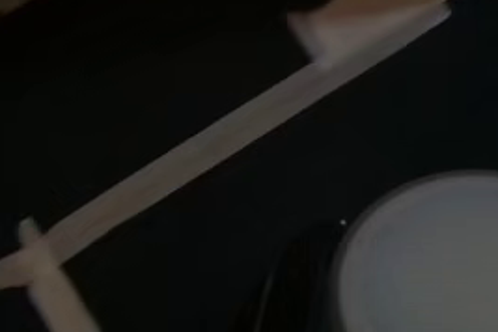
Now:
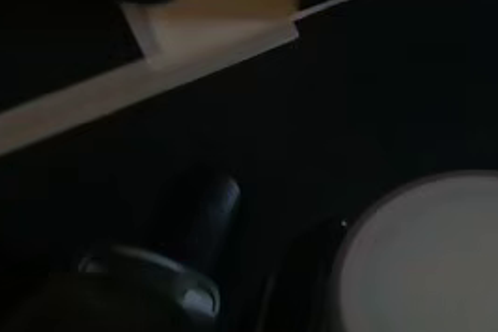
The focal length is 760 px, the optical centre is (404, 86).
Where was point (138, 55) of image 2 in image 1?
[307, 60]
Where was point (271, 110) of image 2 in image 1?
[440, 89]
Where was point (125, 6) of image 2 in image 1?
[290, 16]
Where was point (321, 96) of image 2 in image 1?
[485, 66]
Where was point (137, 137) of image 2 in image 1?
[320, 136]
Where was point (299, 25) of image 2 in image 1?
[450, 3]
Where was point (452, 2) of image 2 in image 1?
out of view
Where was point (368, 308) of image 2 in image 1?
on the gripper
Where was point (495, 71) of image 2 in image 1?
out of view
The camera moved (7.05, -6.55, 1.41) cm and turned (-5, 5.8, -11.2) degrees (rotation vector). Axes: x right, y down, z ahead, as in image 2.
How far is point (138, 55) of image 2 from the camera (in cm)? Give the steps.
Same point in image 1: (307, 60)
Lens distortion: small
With the camera's turn undone = (307, 60) rotated by (5, -5.8, 11.2) degrees = (241, -34)
Shift in x = 241 - 138 = 103 px
Pixels from centre = 241 - 404 = -163 px
Depth = (focal length · move right - pixels from centre · move ahead) / shift = (760 · 7.05 - (-163) · 1.41) / 103 = (5358 - (-229.83)) / 103 = 5587.83 / 103 = 54.3 cm
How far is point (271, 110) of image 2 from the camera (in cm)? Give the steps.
Same point in image 1: (440, 89)
Lens distortion: small
With the camera's turn undone = (440, 89) rotated by (5, -5.8, 11.2) degrees = (369, 22)
Shift in x = 369 - 271 = 98 px
Pixels from centre = 369 - 404 = -35 px
Depth = (focal length · move right - pixels from centre · move ahead) / shift = (760 · 7.05 - (-35) · 1.41) / 98 = (5358 - (-49.35)) / 98 = 5407.35 / 98 = 55.2 cm
